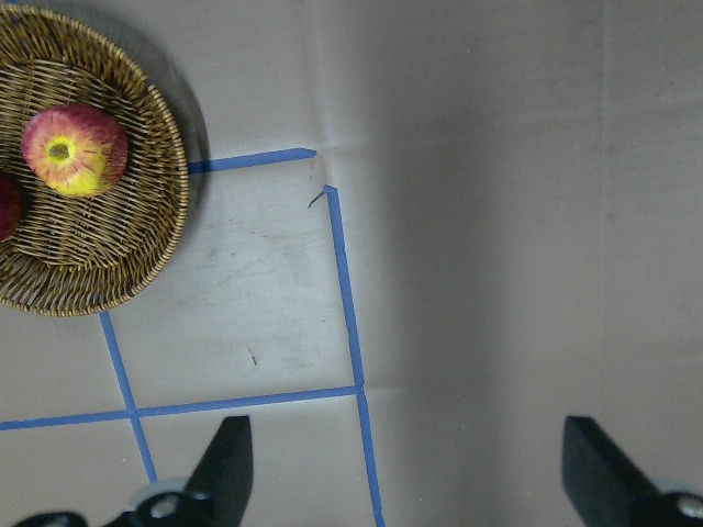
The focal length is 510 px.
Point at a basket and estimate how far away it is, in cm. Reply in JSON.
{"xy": [79, 255], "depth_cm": 46.9}
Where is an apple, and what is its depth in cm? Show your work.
Position in the image: (74, 143)
Opposite edges: (74, 103), (74, 195)
Apparent size = 195 - 103 = 92 px
Physical size: about 6.9 cm
Depth = focal length * physical size / apparent size = 510 * 6.9 / 92 = 38.2 cm
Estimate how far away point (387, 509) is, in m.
0.55
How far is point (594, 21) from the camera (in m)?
0.41
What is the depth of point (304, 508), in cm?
55.6
